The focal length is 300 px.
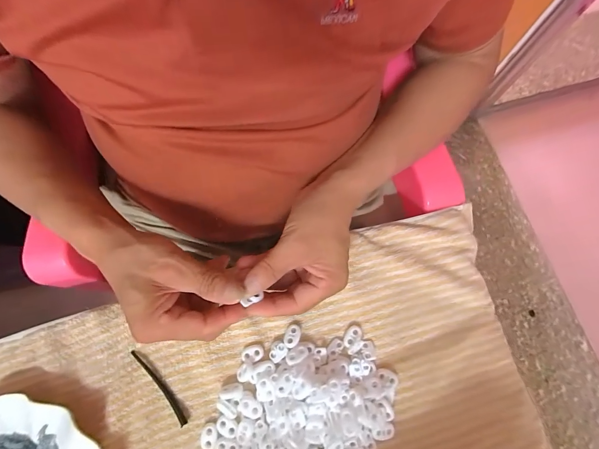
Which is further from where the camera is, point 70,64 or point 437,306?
point 437,306

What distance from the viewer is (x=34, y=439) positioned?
27.2 centimetres

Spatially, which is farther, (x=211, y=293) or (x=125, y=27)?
(x=211, y=293)

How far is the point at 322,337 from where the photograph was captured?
302mm

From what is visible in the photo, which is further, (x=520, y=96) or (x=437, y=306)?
(x=520, y=96)

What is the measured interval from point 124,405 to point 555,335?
984mm

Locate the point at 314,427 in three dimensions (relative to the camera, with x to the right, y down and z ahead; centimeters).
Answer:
(1.3, 17.4, 25.4)

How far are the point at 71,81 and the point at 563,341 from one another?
1097 millimetres

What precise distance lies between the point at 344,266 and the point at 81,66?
0.820 feet

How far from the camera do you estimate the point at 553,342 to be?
0.782 m

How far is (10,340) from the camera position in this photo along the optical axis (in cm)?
30.2

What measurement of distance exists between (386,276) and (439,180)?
129 millimetres

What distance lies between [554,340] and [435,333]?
0.745m

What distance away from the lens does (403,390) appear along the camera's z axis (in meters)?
0.289

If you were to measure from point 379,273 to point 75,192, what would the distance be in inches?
11.71

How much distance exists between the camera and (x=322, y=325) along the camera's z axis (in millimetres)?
305

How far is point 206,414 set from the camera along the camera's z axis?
0.287 m

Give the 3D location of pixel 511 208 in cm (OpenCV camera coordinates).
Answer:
(59.5, -4.4, 83.5)

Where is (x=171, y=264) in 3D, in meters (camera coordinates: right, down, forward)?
(-0.097, 0.030, 0.226)

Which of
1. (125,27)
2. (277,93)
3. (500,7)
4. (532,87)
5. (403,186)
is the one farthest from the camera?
(532,87)

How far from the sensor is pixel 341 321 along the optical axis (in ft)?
1.003

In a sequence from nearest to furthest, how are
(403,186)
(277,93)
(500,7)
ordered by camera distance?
1. (277,93)
2. (500,7)
3. (403,186)

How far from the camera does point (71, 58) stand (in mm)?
208
